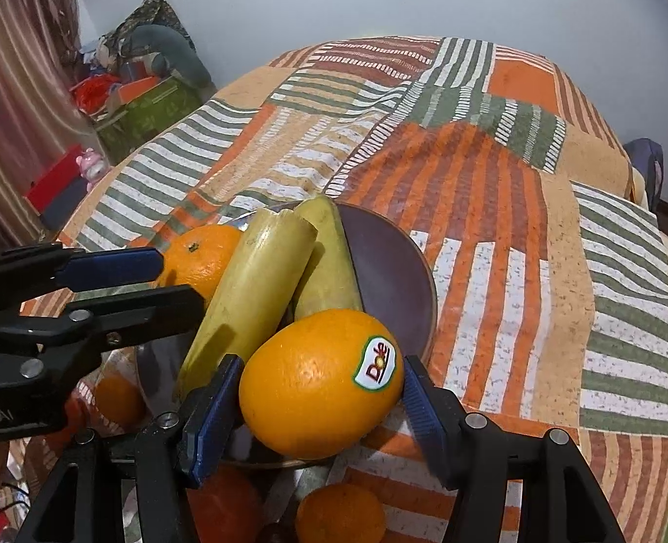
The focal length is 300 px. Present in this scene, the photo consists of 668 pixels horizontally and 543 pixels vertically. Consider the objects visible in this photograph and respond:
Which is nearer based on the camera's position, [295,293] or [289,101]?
[295,293]

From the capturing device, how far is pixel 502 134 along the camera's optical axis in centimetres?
27.5

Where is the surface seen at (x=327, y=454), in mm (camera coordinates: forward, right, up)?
(92, -2, -64)

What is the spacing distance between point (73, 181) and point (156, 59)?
80.1 cm

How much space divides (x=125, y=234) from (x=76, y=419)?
0.760ft

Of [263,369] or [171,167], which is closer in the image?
[263,369]

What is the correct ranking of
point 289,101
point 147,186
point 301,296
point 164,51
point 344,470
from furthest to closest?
point 164,51 → point 289,101 → point 147,186 → point 301,296 → point 344,470

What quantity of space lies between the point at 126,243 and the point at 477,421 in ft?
1.150

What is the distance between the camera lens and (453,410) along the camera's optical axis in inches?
3.10

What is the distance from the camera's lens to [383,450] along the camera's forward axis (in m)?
0.119

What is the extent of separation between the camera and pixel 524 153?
10.81 inches

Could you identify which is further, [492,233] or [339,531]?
[492,233]

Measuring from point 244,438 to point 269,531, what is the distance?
0.162 ft

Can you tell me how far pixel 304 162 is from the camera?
0.271 m

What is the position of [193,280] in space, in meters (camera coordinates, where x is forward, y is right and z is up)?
(0.153, -0.077, -0.004)

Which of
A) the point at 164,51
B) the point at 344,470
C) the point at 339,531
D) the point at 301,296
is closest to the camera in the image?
the point at 339,531

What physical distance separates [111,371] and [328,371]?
0.615 ft

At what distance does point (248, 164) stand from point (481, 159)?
0.821ft

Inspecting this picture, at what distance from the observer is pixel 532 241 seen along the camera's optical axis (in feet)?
0.582

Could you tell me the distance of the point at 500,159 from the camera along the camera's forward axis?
265 millimetres

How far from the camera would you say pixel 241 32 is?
103.0cm

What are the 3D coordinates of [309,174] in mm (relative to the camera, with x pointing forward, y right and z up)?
(261, -21, 87)

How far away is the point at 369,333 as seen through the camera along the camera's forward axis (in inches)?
3.99
